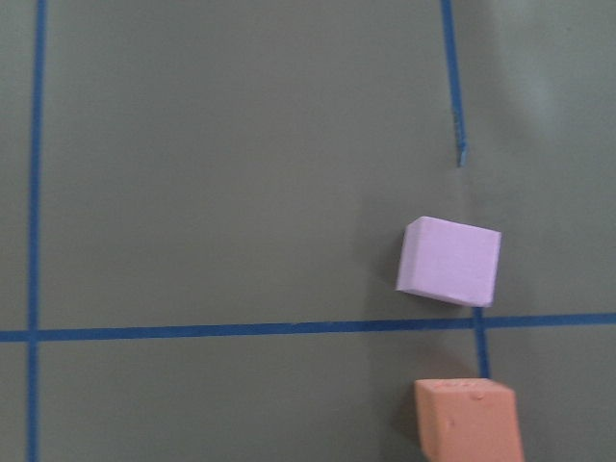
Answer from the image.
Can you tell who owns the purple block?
No, I can't tell from the photo who owns it.
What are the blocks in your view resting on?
A grey surface with blue lines
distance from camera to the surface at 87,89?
430 millimetres
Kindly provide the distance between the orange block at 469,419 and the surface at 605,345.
172 millimetres
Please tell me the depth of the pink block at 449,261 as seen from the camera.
349 millimetres
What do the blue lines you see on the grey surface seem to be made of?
They look like strips of tape, or possibly paint.
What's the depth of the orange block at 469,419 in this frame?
322 millimetres
